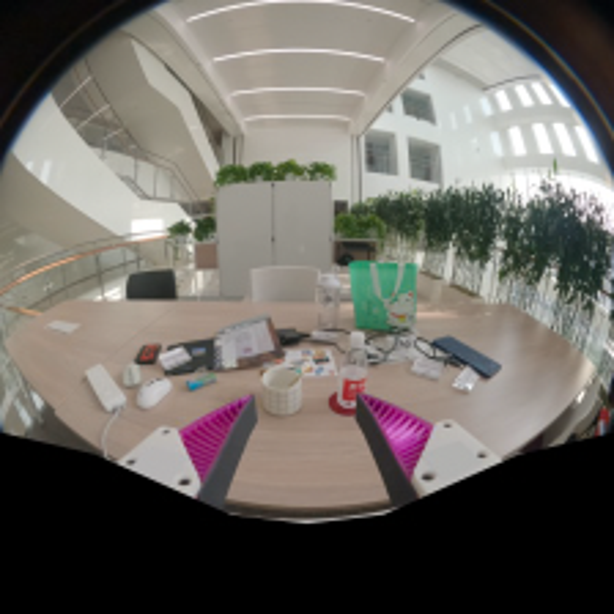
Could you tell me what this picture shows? A fisheye view of a gripper with pink-lined fingers reaching toward a cluttered wooden table in a bright, white, plant-filled building.
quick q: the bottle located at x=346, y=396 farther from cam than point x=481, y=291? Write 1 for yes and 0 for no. 0
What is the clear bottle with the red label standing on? A red coaster
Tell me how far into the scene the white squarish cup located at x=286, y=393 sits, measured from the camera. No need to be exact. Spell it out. Forty-six centimetres
